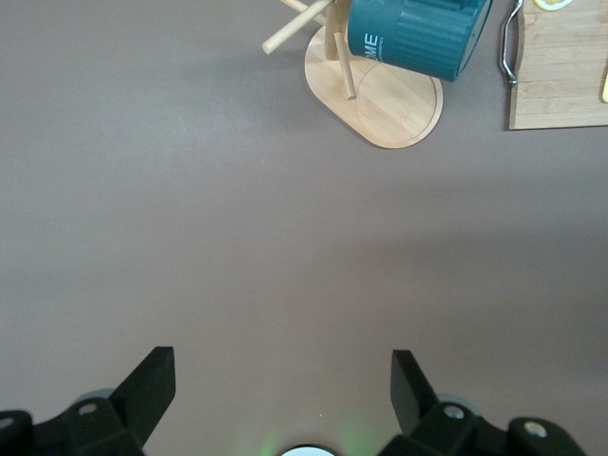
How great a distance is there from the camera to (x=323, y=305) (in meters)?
0.63

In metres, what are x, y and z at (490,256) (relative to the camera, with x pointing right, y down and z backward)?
(0.301, 0.039, -0.601)

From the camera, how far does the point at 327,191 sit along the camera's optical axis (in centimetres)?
58.4

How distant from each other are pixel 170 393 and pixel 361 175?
18.83 inches

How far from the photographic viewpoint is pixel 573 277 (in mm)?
606

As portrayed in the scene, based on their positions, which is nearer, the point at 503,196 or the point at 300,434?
the point at 503,196

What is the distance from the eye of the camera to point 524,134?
55.8 centimetres

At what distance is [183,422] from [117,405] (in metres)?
0.67

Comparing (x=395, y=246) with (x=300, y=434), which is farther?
(x=300, y=434)

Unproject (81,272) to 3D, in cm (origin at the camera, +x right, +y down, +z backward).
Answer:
(-38.5, 6.8, -62.3)

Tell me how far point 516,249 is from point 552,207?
0.278ft

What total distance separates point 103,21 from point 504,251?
2.341ft

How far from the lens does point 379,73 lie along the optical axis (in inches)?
21.10

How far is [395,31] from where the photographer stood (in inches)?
11.48

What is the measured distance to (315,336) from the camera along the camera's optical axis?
0.64 meters

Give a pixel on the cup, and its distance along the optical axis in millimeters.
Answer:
[413, 38], 289 millimeters

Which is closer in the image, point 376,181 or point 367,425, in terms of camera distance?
point 376,181

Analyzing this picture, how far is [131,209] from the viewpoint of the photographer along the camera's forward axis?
1.960 feet
